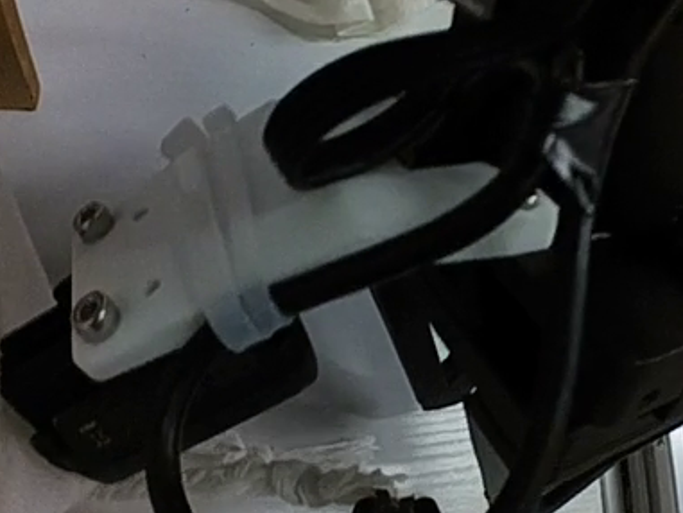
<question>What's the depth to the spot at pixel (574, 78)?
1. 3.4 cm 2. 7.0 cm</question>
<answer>2.</answer>
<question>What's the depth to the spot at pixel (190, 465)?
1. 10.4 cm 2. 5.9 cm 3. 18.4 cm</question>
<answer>3.</answer>
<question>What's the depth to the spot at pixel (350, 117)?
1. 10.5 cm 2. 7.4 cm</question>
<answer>2.</answer>
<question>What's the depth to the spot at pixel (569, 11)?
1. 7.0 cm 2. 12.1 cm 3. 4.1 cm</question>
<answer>1.</answer>
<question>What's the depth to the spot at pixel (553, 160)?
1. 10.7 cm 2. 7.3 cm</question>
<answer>2.</answer>
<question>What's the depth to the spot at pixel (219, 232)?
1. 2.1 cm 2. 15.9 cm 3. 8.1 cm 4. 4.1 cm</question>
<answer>3.</answer>
